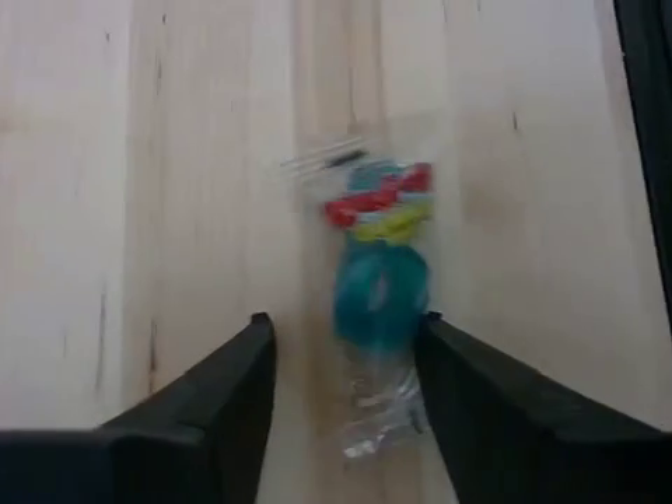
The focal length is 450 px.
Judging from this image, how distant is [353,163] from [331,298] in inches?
1.39

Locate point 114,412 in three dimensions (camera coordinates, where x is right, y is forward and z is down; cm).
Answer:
(-5.1, 10.0, 3.7)

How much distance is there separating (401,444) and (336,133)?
0.078 meters

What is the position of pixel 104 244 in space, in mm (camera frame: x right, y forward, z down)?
(-56, 106, -2)

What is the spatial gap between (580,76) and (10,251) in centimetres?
15.5

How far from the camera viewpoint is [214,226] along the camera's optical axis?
11.0 centimetres

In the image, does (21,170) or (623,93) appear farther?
(623,93)

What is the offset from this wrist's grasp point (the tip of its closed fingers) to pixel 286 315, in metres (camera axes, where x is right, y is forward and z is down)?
(-0.015, -0.003, -0.005)

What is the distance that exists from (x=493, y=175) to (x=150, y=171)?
8.7 centimetres

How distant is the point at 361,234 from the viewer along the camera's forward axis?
10.5 cm

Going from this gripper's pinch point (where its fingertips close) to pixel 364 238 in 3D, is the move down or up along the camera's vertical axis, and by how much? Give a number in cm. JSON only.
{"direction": "up", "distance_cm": 2.3}

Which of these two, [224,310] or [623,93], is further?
[623,93]

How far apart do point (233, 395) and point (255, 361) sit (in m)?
0.013

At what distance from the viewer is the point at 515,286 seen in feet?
0.379

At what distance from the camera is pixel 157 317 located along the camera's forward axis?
0.343 feet

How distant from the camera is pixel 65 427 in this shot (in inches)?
3.85

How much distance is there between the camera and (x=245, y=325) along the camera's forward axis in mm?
106

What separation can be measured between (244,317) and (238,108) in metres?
0.054

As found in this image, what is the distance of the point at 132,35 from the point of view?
0.116 m

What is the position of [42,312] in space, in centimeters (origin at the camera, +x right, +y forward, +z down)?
(-6.9, 10.2, 1.4)

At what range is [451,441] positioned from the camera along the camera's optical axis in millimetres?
88

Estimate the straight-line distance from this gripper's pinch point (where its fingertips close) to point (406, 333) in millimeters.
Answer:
15

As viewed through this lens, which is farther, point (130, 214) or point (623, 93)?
point (623, 93)

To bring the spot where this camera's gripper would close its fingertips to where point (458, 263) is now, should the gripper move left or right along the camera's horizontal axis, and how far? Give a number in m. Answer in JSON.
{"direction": "right", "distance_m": 0.027}

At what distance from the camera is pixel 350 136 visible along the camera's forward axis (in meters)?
0.118
